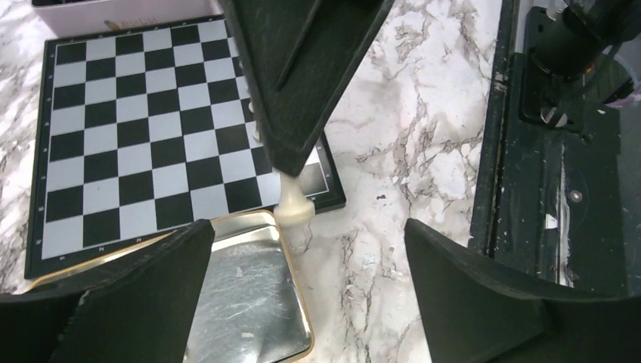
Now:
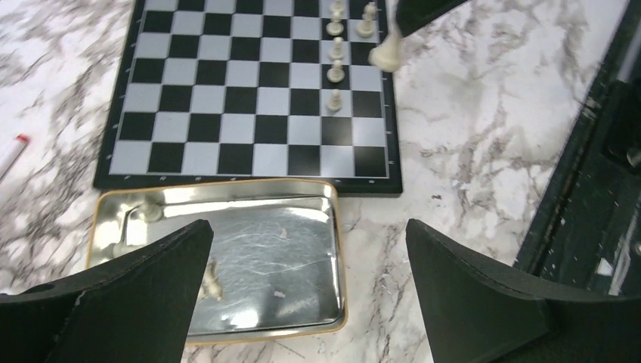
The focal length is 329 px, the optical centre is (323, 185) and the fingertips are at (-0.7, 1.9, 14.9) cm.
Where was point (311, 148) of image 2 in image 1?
[248, 181]
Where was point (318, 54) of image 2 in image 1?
[237, 90]
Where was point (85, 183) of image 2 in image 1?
[18, 276]
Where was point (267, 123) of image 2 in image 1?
[199, 168]
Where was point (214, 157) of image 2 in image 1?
[151, 214]
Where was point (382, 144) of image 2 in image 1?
[315, 161]
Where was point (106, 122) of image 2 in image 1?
[30, 207]
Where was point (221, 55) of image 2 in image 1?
[140, 114]
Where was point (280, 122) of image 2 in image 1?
[212, 163]
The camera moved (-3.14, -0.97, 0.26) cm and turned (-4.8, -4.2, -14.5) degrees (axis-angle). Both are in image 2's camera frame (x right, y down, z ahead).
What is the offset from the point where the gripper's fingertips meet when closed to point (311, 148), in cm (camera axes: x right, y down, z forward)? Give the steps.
Match in image 1: (248, 181)
Lens distortion: small
With the camera's turn undone = (248, 181) rotated by (4.8, 4.2, 14.5) degrees = (279, 138)
Parallax in x = 279 - 311 = -32 px
Pixels from centre = 279 - 323 = -44 px
Depth = (focal length * move right - pixels from centre * move ahead) / parallax = (329 * (-3.14) - (-44) * 0.26) / (-32) = (-1033.06 - (-11.44)) / (-32) = -1021.62 / (-32) = 31.9 cm
Right of the camera = (x - centre x) * depth / focal length = (311 - 323) * 31.9 / 329 = -1.2 cm
Down from the camera = (y - centre y) * depth / focal length = (148 - 185) * 31.9 / 329 = -3.6 cm
From the fingertips = (right, down, depth) - fingertips = (-1.2, -3.6, 31.9) - (-0.7, 1.9, 14.9) = (-0.5, -5.5, 17.0) cm
Between the fingers? no
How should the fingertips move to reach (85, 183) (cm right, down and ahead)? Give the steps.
Match in image 1: (18, 276)
Lens distortion: small
With the camera's turn undone = (18, 276) rotated by (4.8, 4.2, 14.5) degrees = (54, 172)
Parallax in x = 54 - 85 = -31 px
Pixels from centre = 54 - 323 = -269 px
Depth = (focal length * move right - pixels from centre * move ahead) / parallax = (329 * (-3.14) - (-269) * 0.26) / (-31) = (-1033.06 - (-69.94)) / (-31) = -963.12 / (-31) = 31.1 cm
Right of the camera: about -22.8 cm
Down from the camera: about -0.2 cm
From the fingertips = (right, down, depth) - fingertips = (-22.8, -0.2, 31.1) - (-0.7, 1.9, 14.9) = (-22.1, -2.1, 16.2) cm
Between the fingers? no
